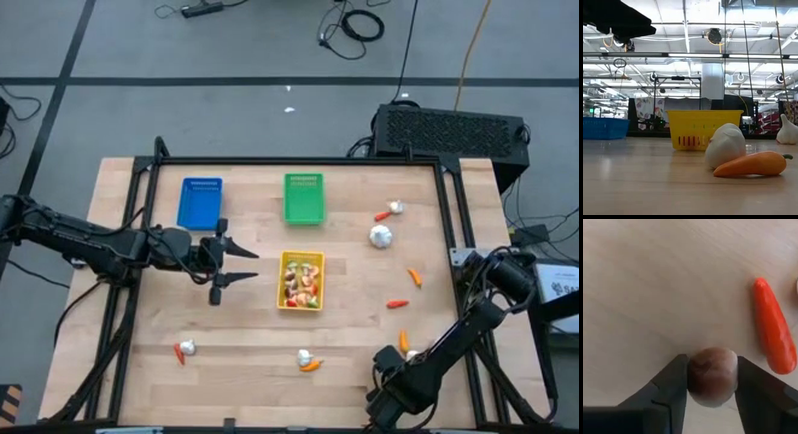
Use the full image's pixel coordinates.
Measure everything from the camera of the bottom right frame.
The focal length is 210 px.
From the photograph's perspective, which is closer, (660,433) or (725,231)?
(660,433)

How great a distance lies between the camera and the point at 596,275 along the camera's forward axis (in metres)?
0.087

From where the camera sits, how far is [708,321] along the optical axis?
104 millimetres

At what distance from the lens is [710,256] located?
90mm

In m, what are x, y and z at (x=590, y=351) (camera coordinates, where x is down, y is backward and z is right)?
(0.012, -0.103, -0.048)

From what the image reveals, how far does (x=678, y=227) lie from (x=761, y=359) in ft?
0.267

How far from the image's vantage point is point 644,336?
103mm

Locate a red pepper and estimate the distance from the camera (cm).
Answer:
(773, 335), 10.1 cm

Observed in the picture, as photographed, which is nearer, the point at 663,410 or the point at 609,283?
the point at 663,410

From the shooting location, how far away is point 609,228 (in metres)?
0.080

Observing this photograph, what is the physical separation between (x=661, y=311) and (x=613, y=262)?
29 mm

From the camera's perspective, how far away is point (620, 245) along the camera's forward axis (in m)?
0.083

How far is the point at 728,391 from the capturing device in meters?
0.093

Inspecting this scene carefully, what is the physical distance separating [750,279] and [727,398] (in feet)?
0.179

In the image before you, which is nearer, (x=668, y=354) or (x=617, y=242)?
(x=617, y=242)

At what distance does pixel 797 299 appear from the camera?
0.106 metres

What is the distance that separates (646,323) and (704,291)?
31 millimetres

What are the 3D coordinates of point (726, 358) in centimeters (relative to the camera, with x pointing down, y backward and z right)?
(1.4, -9.3, 1.6)
